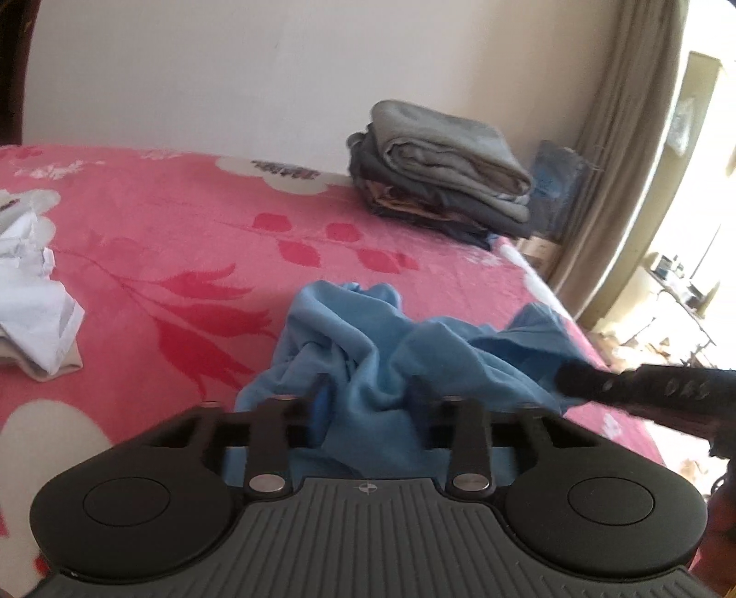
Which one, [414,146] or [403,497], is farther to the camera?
[414,146]

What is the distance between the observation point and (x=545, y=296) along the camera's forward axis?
45.5 cm

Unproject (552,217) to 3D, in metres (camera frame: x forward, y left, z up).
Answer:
(1.303, -0.778, 0.377)

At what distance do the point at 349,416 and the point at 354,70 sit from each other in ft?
4.32

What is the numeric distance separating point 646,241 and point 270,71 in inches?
71.62

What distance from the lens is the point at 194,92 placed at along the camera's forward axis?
1004mm

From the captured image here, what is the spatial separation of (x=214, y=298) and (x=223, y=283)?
0.077 ft

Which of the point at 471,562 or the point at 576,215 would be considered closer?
the point at 471,562

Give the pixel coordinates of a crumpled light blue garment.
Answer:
(368, 350)

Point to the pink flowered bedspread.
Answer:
(183, 258)

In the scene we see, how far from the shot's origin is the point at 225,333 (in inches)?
9.49

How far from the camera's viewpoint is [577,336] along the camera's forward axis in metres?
0.40

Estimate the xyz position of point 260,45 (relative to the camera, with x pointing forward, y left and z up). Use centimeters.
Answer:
(94.7, 39.9, 94.4)

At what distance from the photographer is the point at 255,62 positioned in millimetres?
987

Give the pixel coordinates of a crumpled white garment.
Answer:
(31, 317)

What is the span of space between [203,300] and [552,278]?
1.51 meters

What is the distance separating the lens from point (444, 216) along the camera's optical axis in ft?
1.59

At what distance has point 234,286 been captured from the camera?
0.936ft

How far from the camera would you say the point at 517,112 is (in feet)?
4.03

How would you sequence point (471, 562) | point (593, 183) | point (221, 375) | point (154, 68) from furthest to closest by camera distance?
1. point (593, 183)
2. point (154, 68)
3. point (221, 375)
4. point (471, 562)
